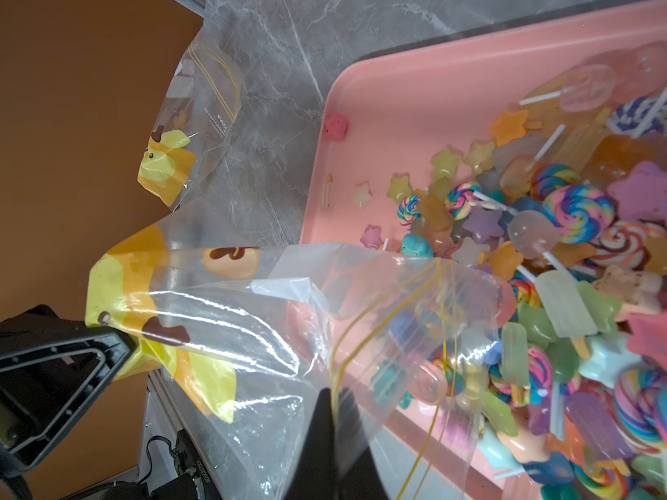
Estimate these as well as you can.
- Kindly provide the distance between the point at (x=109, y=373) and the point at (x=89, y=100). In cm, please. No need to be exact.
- 54 cm or so.
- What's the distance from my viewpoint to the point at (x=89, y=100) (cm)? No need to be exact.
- The camera is 48 cm from the point at (x=89, y=100).
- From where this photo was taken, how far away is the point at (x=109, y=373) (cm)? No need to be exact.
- Approximately 15 cm.
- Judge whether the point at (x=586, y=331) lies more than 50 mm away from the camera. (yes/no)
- Yes
